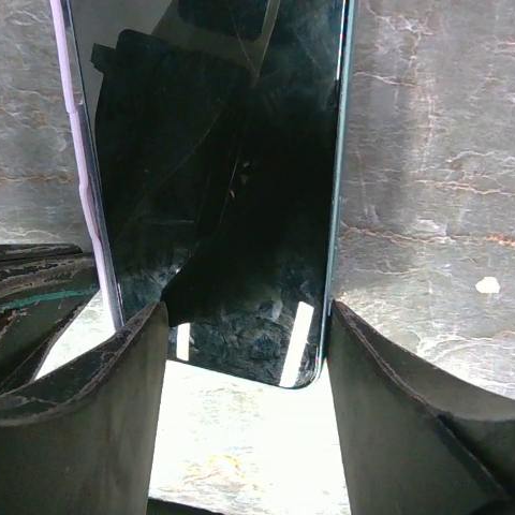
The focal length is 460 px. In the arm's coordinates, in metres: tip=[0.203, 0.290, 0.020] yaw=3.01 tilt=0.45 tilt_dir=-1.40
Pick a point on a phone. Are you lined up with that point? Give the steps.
Phone: at (202, 81)
Going straight down, the gripper lands at: (245, 313)
Error right in the image ≈ -0.010 m
Error up in the image ≈ 0.070 m
Image right, in the arm's axes = (cos(yaw), sin(yaw)) = (cos(3.01), sin(3.01)) = (-0.991, 0.131)
Image up, in the arm's axes = (-sin(yaw), cos(yaw)) = (-0.131, -0.991)
Move = error right * image right + error up * image up = -0.010 * (-0.991, 0.131) + 0.070 * (-0.131, -0.991) = (0.001, -0.071) m
Target = tip + move = (0.203, 0.290) + (0.001, -0.071) = (0.204, 0.219) m
Length of the move = sqrt(0.001^2 + (-0.071)^2) = 0.071 m
Lined up (within 0.02 m)? 0.071 >= 0.02, so no
